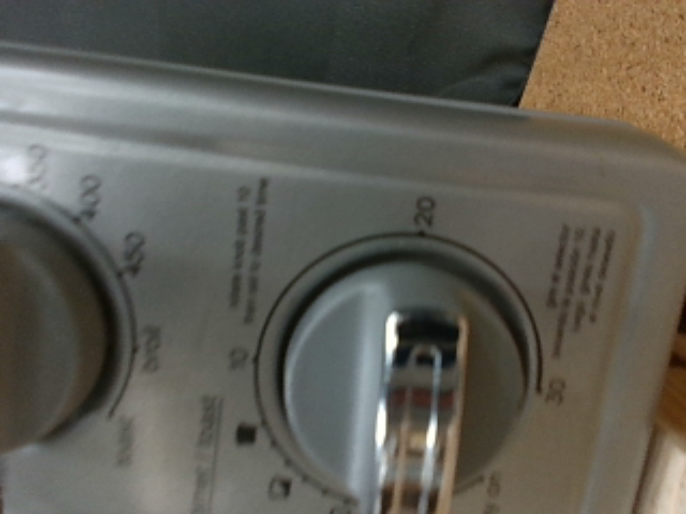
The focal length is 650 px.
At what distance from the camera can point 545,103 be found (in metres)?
0.323

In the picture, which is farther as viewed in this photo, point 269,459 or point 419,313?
point 269,459

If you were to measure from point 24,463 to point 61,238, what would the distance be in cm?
3.7

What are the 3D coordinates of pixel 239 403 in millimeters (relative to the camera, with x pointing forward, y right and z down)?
(100, -18, 23)

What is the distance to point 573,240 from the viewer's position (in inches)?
3.81

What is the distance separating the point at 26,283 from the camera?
3.50 inches

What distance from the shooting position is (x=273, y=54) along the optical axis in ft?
1.179

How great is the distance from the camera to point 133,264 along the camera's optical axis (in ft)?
0.310

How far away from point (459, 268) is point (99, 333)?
0.053 meters

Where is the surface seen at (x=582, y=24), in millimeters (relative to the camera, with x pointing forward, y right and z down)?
(293, 101, -103)

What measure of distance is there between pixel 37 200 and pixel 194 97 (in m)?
0.026

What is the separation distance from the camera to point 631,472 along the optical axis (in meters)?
0.107

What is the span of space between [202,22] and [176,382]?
0.968 feet

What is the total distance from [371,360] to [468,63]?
30.2 centimetres

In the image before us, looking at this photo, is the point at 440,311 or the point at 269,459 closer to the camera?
the point at 440,311

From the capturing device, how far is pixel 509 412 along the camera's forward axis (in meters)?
0.097

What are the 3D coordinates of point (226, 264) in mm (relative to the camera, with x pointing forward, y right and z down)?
(95, -19, 1)

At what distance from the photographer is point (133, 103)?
0.091 m

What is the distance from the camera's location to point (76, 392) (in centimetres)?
9.6
